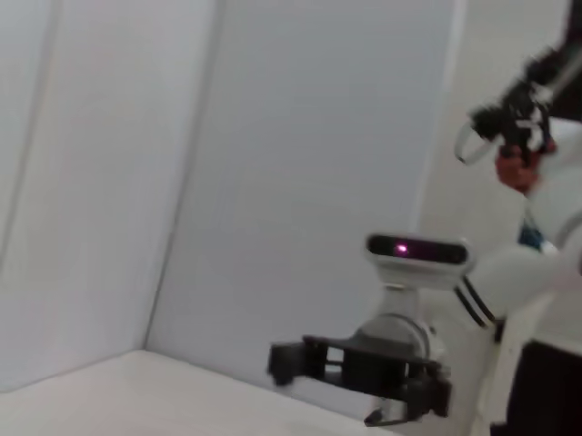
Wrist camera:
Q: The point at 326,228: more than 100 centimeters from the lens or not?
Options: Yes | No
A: No
